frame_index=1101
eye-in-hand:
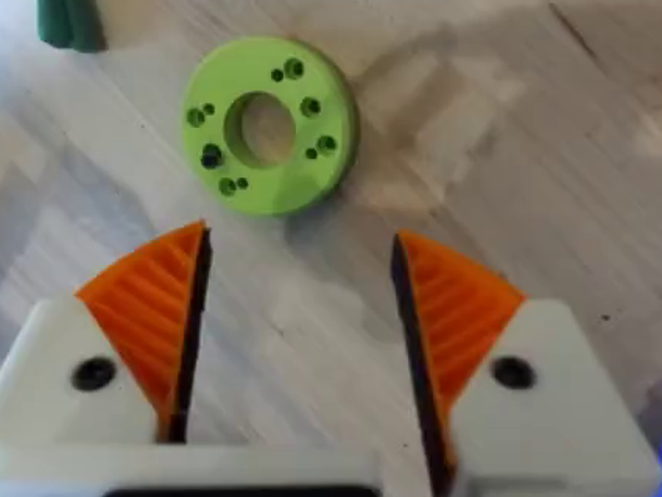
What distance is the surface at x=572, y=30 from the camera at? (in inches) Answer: The camera sees the surface at x=572, y=30 at a depth of 9.8 inches.
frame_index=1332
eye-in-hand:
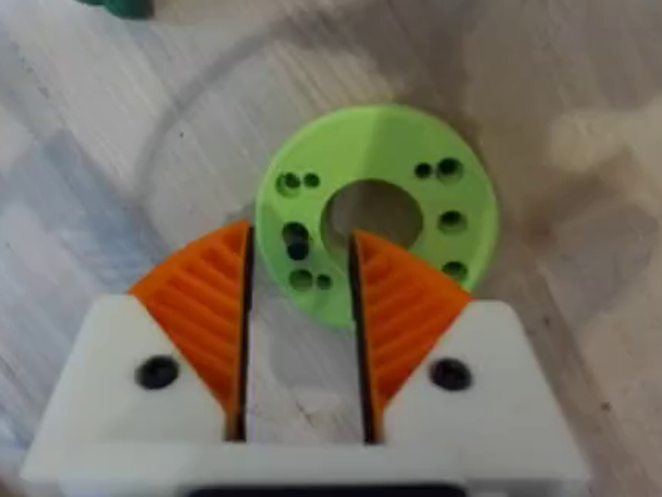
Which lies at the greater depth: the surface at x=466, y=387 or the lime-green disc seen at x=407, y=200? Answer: Comparing the surface at x=466, y=387 with the lime-green disc seen at x=407, y=200, the object at greater depth is the lime-green disc seen at x=407, y=200.
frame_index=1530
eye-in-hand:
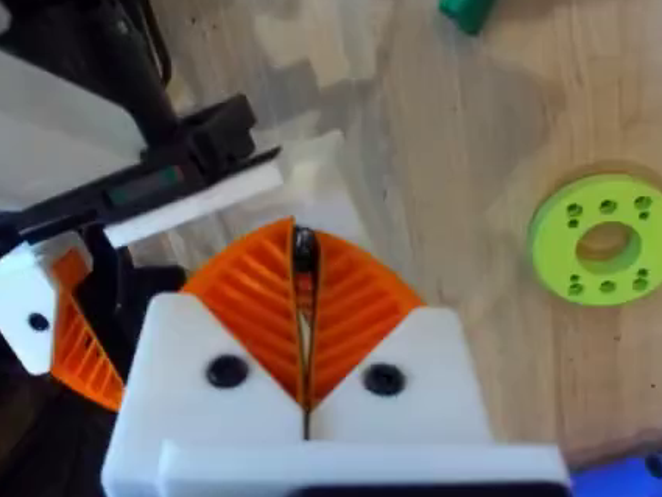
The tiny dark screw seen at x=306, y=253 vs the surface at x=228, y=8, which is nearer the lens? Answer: Looking at the tiny dark screw seen at x=306, y=253 and the surface at x=228, y=8, what sits nearer the lens is the tiny dark screw seen at x=306, y=253.
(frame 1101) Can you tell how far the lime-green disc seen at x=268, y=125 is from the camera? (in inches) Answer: Judging by eye, the lime-green disc seen at x=268, y=125 is 11.5 inches from the camera.
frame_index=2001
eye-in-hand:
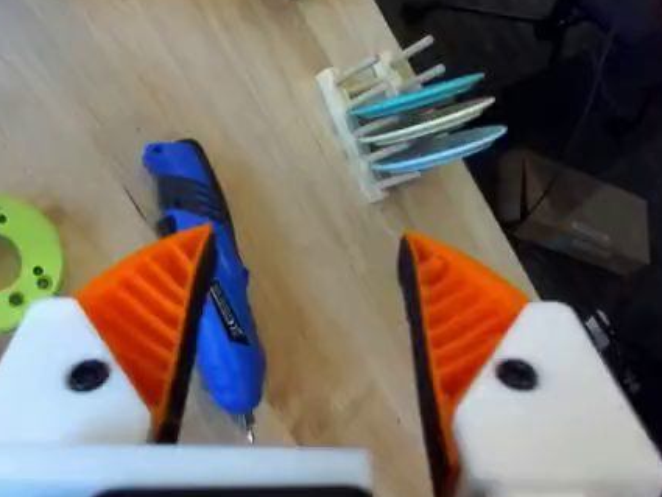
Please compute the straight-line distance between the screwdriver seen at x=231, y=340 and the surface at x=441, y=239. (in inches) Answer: The distance separating the screwdriver seen at x=231, y=340 and the surface at x=441, y=239 is roughly 10.3 inches.
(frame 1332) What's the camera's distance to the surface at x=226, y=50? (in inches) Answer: The camera is separated from the surface at x=226, y=50 by 8.4 inches.
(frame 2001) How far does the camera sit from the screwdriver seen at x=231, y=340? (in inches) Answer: The range from the camera to the screwdriver seen at x=231, y=340 is 15.4 inches.
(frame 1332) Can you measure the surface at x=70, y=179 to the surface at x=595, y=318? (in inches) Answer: Measured in 3D, the distance from the surface at x=70, y=179 to the surface at x=595, y=318 is 8.8 inches.
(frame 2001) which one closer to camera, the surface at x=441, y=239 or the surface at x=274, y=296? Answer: Of the surface at x=441, y=239 and the surface at x=274, y=296, the lower depth value goes to the surface at x=274, y=296.
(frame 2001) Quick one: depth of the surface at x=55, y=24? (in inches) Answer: From the lens, the surface at x=55, y=24 is about 15.7 inches away.
